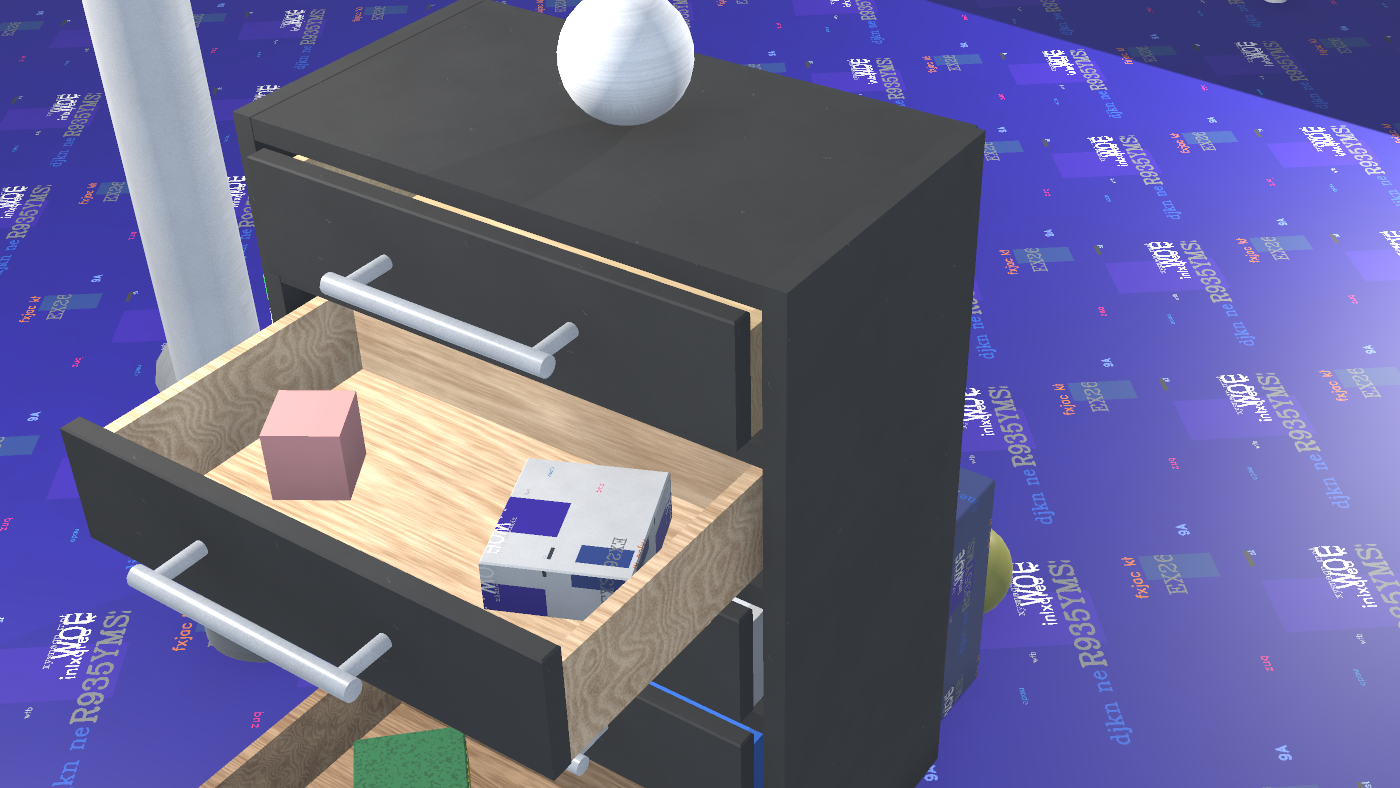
The cube near (x=313, y=445) width in millimetres? Leave out the unit.
54

For this image, determine the depth of the ball near (x=625, y=59). Use millimetres. Leave out the unit.
810

